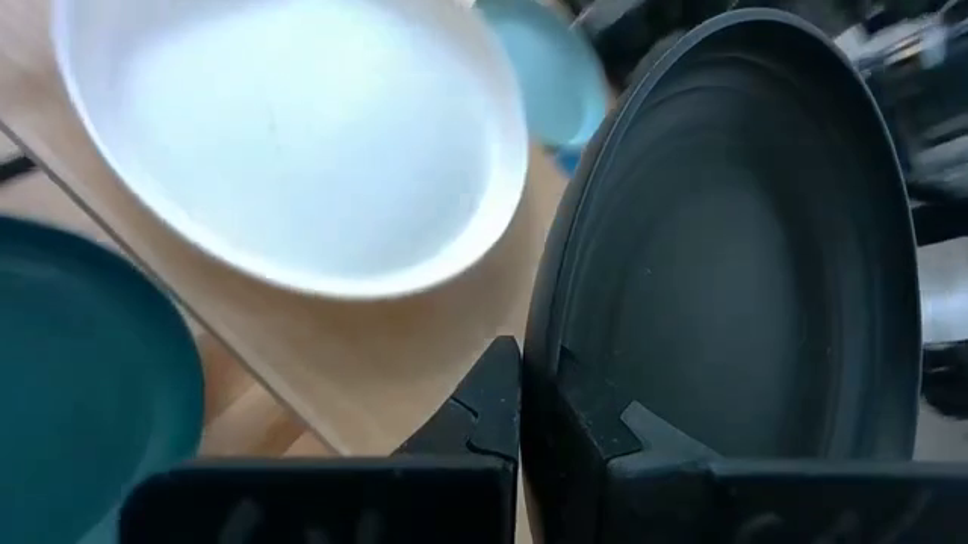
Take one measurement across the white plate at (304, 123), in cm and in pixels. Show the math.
Physical size ≈ 17.8 cm
Edges: (99, 148), (527, 148)
Apparent size = 527 - 99 = 428 px
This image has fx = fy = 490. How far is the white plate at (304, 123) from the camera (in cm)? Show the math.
Depth = focal length · physical size / apparent size = 490 · 17.8 / 428 = 20.4 cm
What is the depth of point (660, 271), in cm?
13.4
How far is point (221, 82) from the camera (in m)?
0.183
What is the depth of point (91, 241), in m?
0.279
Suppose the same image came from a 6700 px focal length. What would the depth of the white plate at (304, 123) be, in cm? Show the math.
Depth = focal length · physical size / apparent size = 6700 · 17.8 / 428 = 278.6 cm
